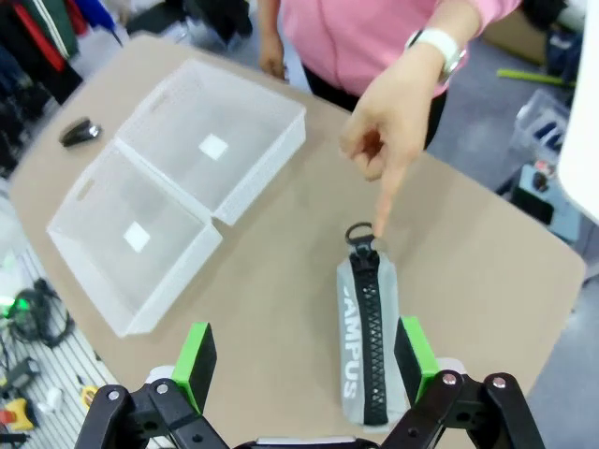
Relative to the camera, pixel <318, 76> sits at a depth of 721 millimeters.
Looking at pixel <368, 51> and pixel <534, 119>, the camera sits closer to pixel <368, 51>.
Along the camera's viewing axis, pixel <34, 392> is 619 millimeters out.
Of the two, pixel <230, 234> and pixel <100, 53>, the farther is pixel <100, 53>.
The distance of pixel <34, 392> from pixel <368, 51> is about 1107 millimeters.
